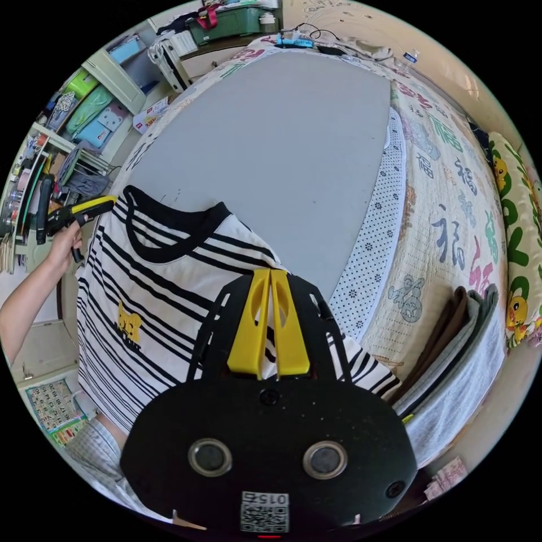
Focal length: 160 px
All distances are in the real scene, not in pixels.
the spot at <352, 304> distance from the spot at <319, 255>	99 mm
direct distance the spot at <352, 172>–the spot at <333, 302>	248 mm
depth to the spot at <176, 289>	257 mm
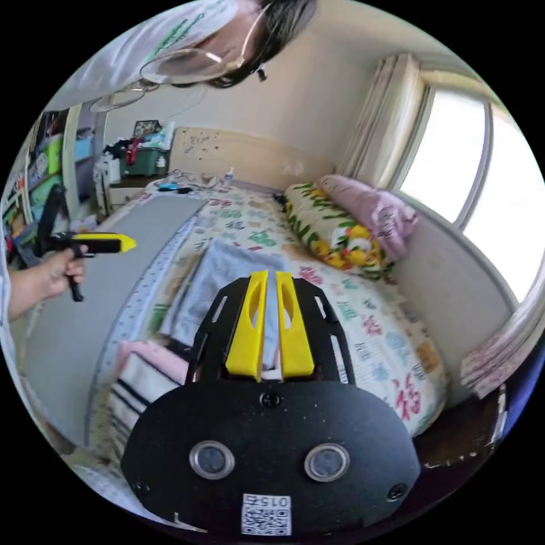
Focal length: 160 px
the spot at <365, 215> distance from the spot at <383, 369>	1011 mm
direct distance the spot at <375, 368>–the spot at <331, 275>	656 mm
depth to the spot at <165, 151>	1599 mm
